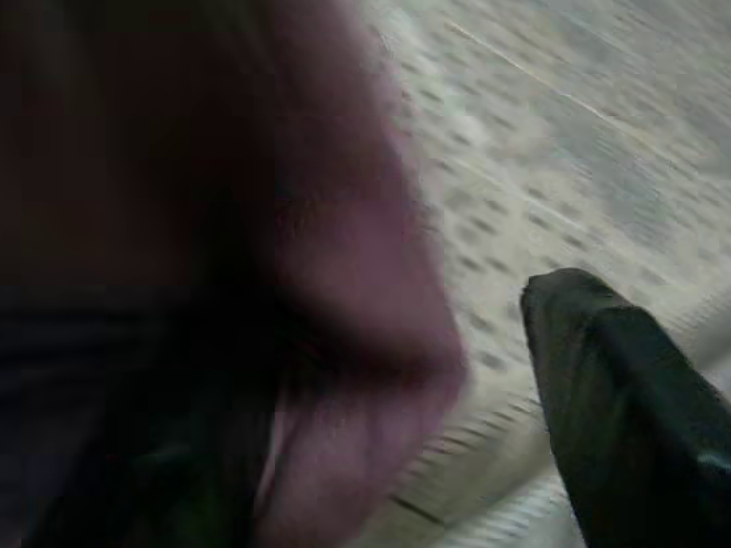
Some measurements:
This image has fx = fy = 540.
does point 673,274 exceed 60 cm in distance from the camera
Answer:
No
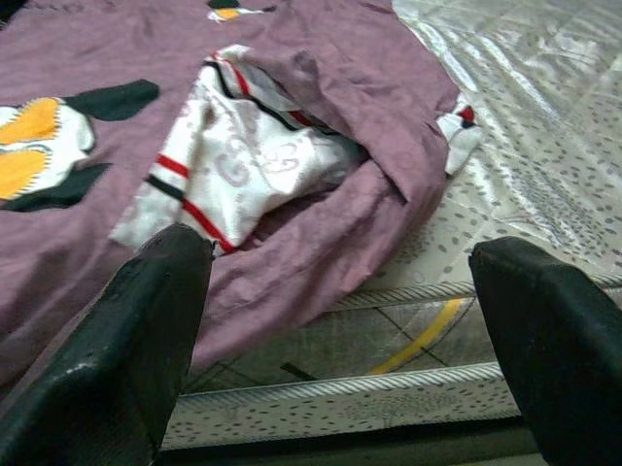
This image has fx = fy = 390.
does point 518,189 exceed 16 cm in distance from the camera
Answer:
Yes
